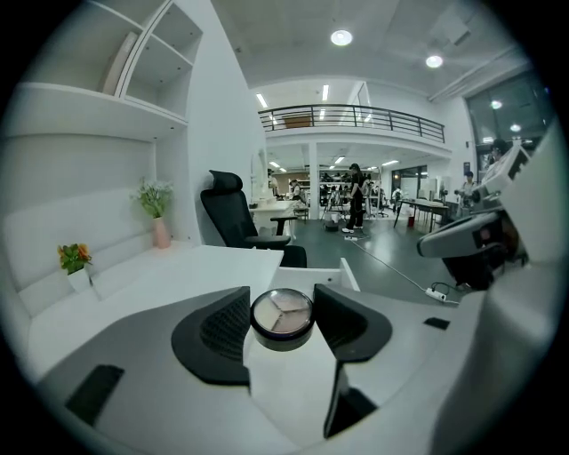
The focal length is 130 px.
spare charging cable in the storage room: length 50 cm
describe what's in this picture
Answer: A gripper holds a small round case near a white desk with two little flower pots, with a black office chair, people and a railed upper level in the large room behind.
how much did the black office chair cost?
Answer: Can't tell from the photo.
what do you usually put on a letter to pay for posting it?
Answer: a postage stamp
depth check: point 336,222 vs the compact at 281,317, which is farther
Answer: Given point 336,222 and the compact at 281,317, the farther one from the lens is point 336,222.
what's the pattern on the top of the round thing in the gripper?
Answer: Its top is split into three wedge-shaped sections by lines meeting in the middle.
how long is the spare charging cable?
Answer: The spare charging cable is 50 cm long.
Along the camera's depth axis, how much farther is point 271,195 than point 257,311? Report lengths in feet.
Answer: Point 271,195 is farther from the camera than point 257,311 by 7.2 ft.
